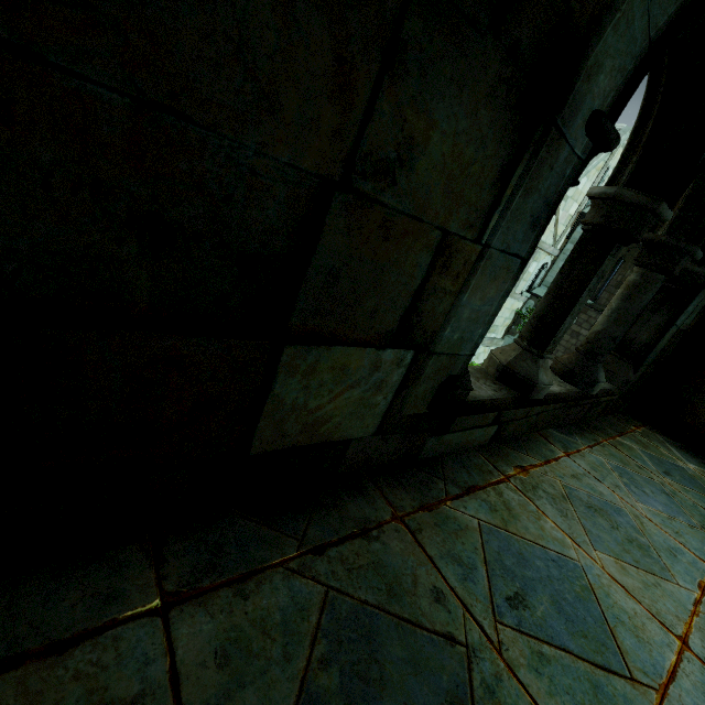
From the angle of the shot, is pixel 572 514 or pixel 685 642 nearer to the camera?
pixel 685 642

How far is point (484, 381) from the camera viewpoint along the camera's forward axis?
6.95 feet

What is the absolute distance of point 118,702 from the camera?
0.73 meters

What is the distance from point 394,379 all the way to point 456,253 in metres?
0.50

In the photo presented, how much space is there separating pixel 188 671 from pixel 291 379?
2.36 ft

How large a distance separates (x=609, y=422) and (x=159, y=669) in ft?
13.6

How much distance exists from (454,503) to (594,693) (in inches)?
27.8

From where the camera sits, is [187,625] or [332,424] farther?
[332,424]

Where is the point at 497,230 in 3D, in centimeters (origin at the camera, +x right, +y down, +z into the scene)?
(49, -41, 118)

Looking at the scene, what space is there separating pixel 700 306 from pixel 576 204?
17980 millimetres

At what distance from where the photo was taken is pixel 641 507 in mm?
2268

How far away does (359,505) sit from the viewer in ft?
4.67

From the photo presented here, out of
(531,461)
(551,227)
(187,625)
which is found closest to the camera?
(187,625)

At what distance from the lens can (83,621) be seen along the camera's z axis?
81 cm

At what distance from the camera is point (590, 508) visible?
6.68 feet

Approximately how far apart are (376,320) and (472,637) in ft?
3.44

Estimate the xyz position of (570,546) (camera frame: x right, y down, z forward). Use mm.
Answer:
(1031, 922, 1671)

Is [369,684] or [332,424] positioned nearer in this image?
[369,684]

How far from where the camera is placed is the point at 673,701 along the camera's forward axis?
1176mm

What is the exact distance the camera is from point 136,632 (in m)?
0.83

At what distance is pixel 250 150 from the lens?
0.68 m

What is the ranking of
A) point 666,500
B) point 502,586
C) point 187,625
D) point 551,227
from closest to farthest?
point 187,625
point 502,586
point 666,500
point 551,227

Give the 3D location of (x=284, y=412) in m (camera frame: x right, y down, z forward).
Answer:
(-0.21, 0.19, 1.11)
